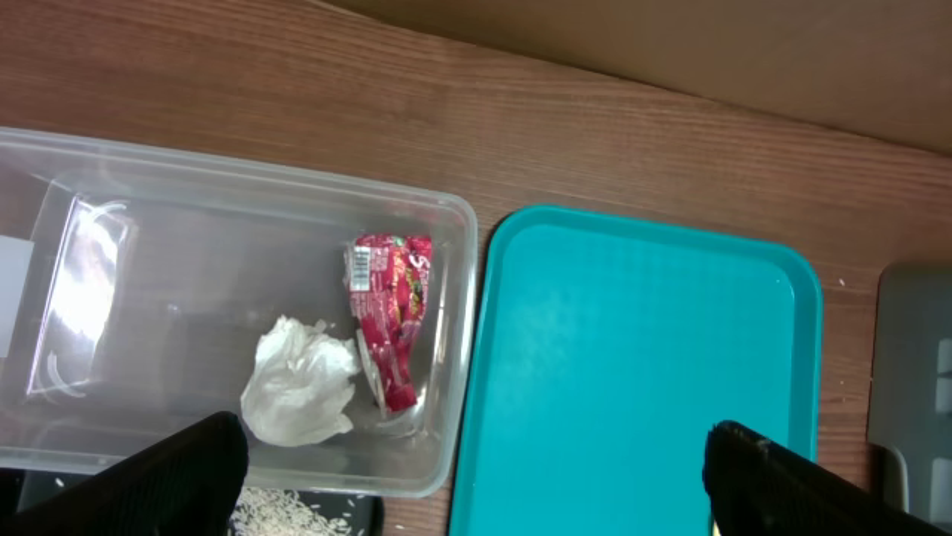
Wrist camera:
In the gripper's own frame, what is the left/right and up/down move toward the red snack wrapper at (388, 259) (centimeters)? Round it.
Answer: Left 7 cm; down 9 cm
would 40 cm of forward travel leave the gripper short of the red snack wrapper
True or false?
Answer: False
